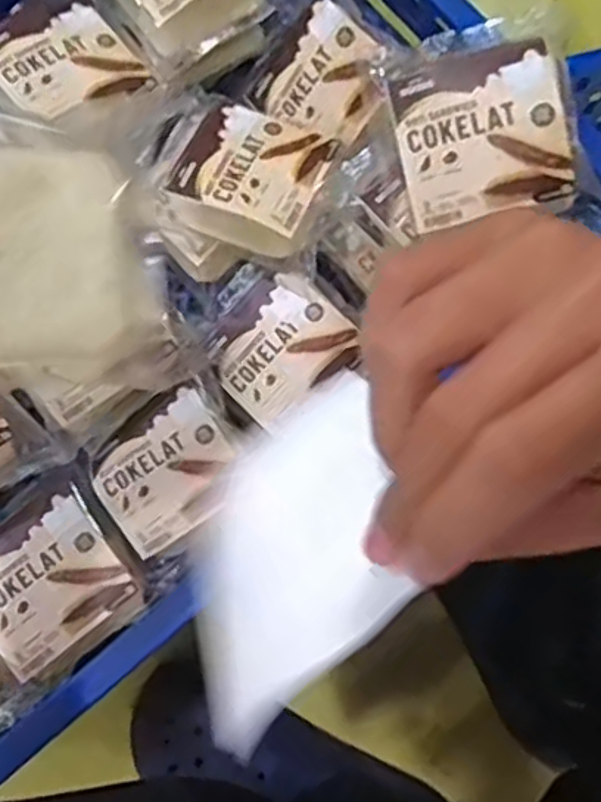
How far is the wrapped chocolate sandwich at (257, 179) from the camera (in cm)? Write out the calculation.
Opposite edges: (158, 152), (315, 214)
Physical size ≈ 11.4 cm
Size in pixels = √((315 − 158)² + (214 − 152)²) = 169 px
Focal length ≈ 830 px
Distance = focal length × physical size ÷ size in pixels = 830 × 11.4 ÷ 169 = 56.0 cm
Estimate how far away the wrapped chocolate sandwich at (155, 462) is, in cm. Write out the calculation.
Opposite edges: (106, 512), (226, 427)
Physical size ≈ 9.6 cm
Size in pixels = √((226 − 106)² + (512 − 427)²) = 147 px
Distance = focal length × physical size ÷ size in pixels = 830 × 9.6 ÷ 147 = 54.2 cm
